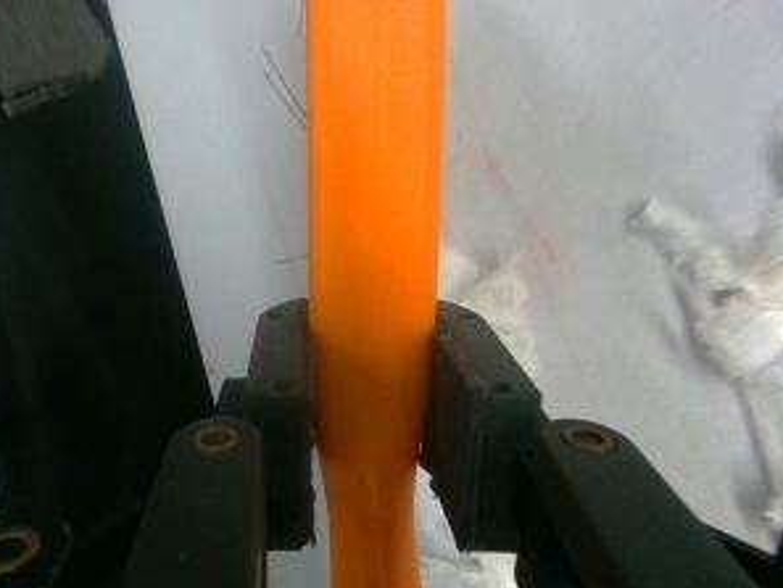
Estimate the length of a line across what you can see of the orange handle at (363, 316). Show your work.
Real size ≈ 2.0 cm
Opposite edges: (312, 316), (433, 316)
Apparent size = 433 − 312 = 121 px
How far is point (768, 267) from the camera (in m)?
0.16
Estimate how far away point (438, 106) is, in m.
0.09
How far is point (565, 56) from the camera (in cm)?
18.0
